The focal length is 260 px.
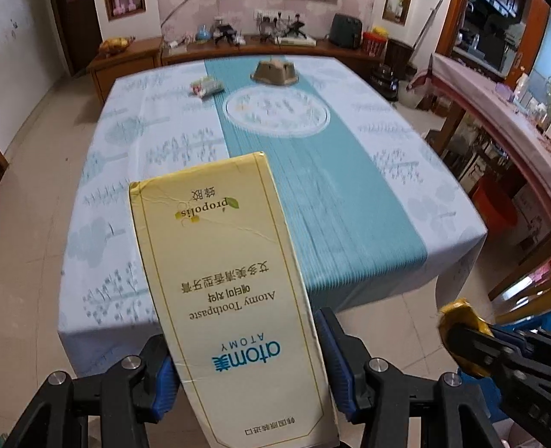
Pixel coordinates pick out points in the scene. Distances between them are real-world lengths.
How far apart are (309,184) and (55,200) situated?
1459mm

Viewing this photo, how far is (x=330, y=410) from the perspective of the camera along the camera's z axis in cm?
7.6

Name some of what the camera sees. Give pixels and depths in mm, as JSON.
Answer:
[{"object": "wooden sideboard", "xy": [132, 58], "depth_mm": 1229}, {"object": "pale yellow toothpaste box", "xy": [226, 291], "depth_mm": 80}, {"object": "brown cardboard tray", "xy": [274, 72], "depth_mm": 518}, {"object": "small packet", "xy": [205, 86], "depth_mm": 478}]

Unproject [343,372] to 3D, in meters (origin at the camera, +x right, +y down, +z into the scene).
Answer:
(0.022, 0.046, 0.072)

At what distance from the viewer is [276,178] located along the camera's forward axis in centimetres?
35.9

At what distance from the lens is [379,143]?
444 mm

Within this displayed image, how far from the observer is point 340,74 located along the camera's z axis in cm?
62.6

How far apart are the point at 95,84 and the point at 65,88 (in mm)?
1507

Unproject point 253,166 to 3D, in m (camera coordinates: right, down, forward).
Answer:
(-0.007, -0.020, 0.088)

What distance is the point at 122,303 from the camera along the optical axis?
23.5 cm

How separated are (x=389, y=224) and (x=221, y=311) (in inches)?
12.20

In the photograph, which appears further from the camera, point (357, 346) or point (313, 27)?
point (313, 27)

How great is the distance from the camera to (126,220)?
295mm

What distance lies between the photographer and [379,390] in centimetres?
6.1

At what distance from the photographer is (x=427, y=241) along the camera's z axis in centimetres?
32.7

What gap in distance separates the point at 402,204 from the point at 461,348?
27.1cm

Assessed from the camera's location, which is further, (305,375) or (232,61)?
(232,61)

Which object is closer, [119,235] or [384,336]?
[119,235]
